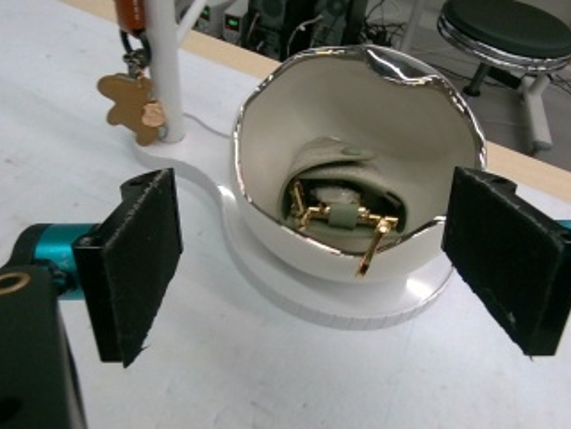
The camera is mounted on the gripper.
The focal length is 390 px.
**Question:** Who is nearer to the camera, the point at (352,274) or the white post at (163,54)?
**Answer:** the point at (352,274)

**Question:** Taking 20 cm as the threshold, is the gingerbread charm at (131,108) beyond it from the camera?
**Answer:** yes

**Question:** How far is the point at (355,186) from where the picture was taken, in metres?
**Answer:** 0.186 m

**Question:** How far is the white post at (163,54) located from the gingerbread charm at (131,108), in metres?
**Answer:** 0.046 m

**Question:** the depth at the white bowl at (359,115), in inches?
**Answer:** 9.8 in

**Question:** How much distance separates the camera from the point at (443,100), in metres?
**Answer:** 0.204 m

